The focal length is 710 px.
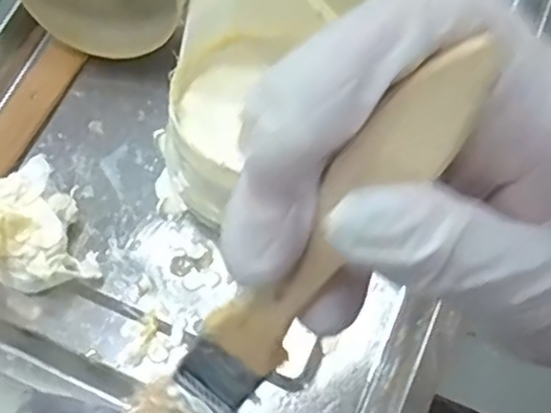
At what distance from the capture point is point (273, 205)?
0.154m

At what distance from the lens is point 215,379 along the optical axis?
0.195 metres

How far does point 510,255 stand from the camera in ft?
0.483

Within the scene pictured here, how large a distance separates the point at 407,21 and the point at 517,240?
0.168 feet

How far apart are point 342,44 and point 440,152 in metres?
0.029

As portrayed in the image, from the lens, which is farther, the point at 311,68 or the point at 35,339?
the point at 35,339

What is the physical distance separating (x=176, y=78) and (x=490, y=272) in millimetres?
220

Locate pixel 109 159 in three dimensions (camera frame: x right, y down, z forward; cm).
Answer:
(-9.0, -2.5, 38.0)

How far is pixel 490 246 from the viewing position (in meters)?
0.146

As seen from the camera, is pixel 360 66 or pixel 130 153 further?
pixel 130 153

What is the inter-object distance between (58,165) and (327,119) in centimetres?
27.0

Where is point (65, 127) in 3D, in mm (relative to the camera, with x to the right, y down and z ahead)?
(-116, -43, 383)

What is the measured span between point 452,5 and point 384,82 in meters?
0.017

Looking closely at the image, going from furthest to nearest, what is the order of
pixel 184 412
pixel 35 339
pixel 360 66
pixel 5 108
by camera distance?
1. pixel 5 108
2. pixel 35 339
3. pixel 184 412
4. pixel 360 66

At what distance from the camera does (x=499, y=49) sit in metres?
0.132

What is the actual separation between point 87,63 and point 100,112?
3.1 centimetres

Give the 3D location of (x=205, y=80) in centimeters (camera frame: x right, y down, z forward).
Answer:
(-3.5, -6.2, 34.8)

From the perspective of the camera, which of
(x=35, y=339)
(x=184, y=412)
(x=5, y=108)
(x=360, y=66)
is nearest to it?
(x=360, y=66)

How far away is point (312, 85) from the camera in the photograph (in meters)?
0.132

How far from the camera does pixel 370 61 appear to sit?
131 mm

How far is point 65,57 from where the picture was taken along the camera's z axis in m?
0.394

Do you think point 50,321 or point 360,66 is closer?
point 360,66

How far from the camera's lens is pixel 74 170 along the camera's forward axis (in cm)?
37.5
